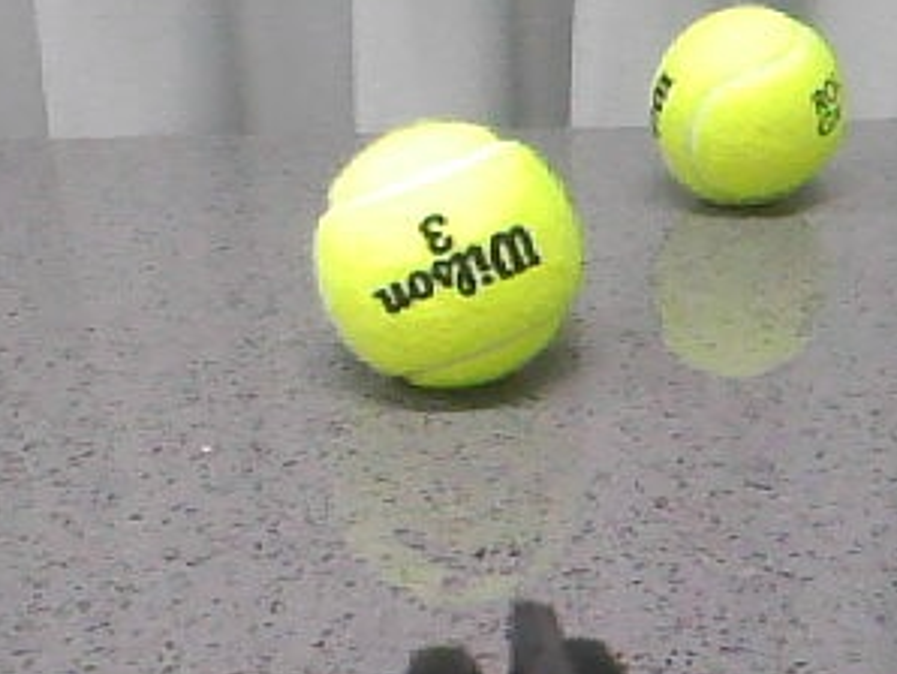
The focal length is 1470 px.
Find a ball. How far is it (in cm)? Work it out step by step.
Position in the image: (450, 245)
Opposite edges: (325, 211), (571, 300)
Apparent size = sqrt((571 - 325)^2 + (300 - 211)^2) = 262 px
Physical size ≈ 6.8 cm
Distance from the camera = focal length * physical size / apparent size = 1470 * 6.8 / 262 = 38.2 cm
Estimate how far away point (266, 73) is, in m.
0.67
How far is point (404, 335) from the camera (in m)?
0.37
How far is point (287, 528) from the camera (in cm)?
33.3
